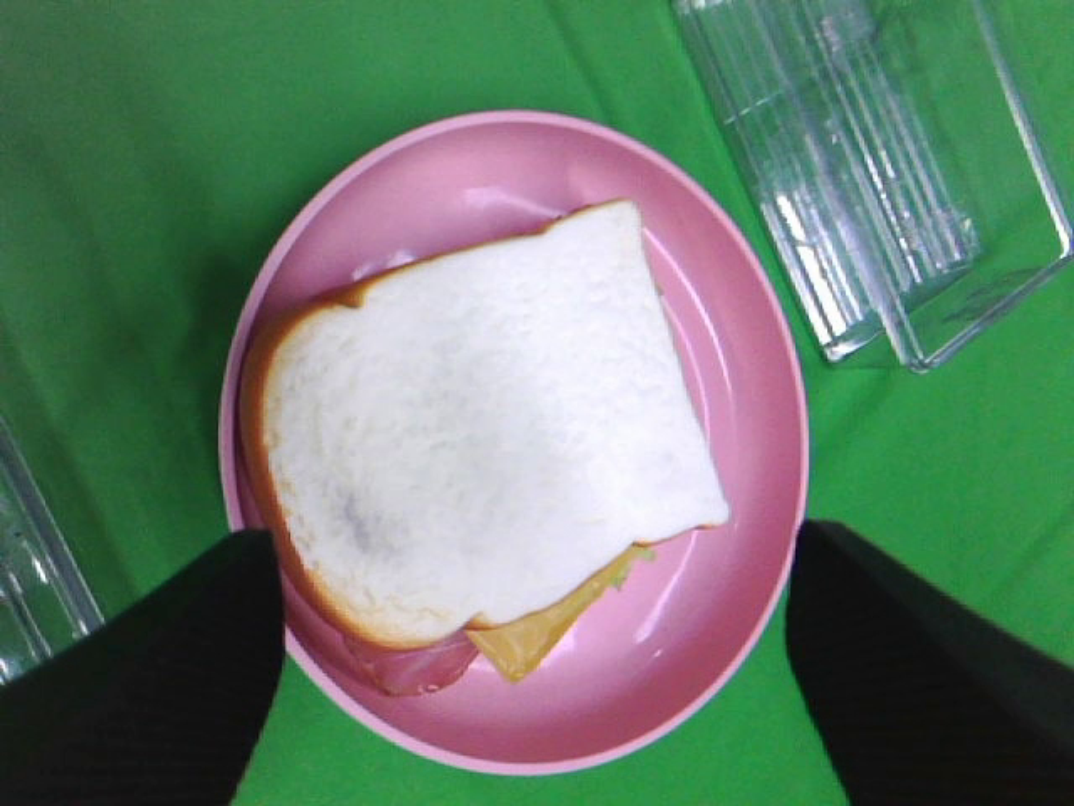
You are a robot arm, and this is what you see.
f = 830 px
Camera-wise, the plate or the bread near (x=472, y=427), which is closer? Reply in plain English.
It's the bread.
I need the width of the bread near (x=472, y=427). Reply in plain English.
The bread near (x=472, y=427): about 13.1 centimeters.
